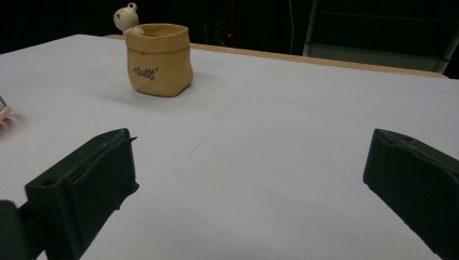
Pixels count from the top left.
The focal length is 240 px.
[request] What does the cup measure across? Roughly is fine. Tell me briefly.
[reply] The width across the cup works out to 8 cm.
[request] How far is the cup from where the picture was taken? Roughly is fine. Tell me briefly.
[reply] From the lens, the cup is about 28 cm away.
